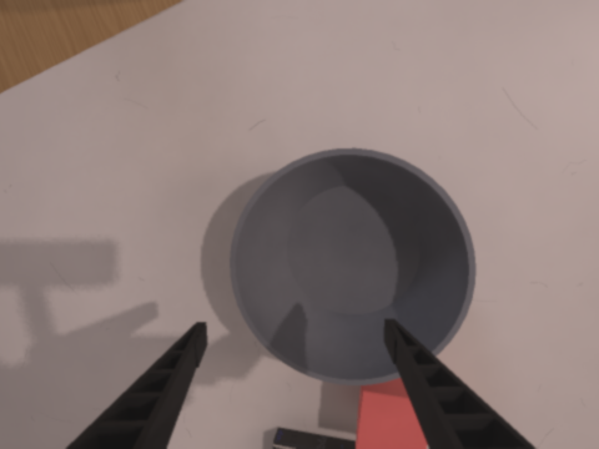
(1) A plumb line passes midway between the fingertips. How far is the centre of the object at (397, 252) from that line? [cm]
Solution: 2.5 centimeters
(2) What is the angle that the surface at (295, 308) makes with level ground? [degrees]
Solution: 60°
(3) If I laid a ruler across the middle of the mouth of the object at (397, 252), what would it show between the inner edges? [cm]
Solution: 11.7 centimeters
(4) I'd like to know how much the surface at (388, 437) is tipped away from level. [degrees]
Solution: 0°
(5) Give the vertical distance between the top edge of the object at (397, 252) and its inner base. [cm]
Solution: 4.6 centimeters
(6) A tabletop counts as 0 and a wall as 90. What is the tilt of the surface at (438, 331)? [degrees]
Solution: 79°
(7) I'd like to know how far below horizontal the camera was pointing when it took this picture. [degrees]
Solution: 76°
